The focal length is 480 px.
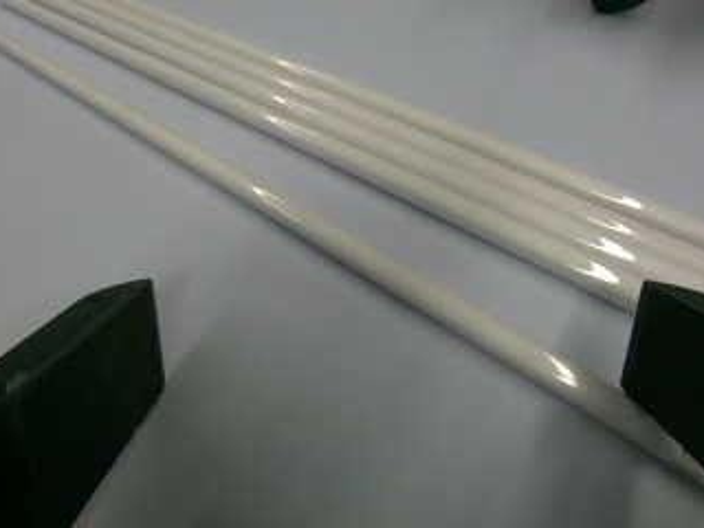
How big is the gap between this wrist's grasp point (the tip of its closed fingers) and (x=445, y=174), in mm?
34

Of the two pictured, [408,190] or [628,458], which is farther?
[408,190]

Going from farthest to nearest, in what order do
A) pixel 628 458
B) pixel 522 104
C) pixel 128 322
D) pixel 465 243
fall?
1. pixel 522 104
2. pixel 465 243
3. pixel 628 458
4. pixel 128 322

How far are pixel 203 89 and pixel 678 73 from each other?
145 millimetres

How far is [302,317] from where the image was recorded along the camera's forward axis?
0.11 meters

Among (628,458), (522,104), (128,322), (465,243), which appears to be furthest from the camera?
(522,104)

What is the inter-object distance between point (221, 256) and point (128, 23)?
0.298 feet

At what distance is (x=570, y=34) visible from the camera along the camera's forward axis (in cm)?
15.5

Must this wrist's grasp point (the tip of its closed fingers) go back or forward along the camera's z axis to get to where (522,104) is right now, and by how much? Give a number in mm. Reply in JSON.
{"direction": "forward", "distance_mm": 26}

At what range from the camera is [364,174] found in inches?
4.82

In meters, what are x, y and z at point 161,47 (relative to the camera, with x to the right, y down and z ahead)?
(-0.058, -0.066, 0.144)

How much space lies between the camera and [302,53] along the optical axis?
0.484 feet

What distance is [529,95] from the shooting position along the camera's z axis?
142mm

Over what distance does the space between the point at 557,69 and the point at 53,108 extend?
0.493ft

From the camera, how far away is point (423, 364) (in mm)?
104

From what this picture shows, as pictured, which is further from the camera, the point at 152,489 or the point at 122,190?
the point at 122,190

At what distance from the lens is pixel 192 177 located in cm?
12.6

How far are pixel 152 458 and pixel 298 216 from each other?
2.46 inches

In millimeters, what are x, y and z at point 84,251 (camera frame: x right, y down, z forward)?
(-65, -3, 115)

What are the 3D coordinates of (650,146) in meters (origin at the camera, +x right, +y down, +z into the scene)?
(0.084, -0.033, 0.134)

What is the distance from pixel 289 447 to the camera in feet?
0.32

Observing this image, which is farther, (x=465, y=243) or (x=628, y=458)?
(x=465, y=243)

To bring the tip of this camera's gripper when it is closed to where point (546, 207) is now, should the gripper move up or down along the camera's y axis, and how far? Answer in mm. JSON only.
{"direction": "up", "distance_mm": 21}

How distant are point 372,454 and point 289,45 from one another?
0.400ft

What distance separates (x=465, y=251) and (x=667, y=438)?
2.21 inches

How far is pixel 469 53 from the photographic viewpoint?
15.0 cm

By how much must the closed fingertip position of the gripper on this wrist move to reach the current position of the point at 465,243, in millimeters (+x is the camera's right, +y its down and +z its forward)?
(19, -13, 3)
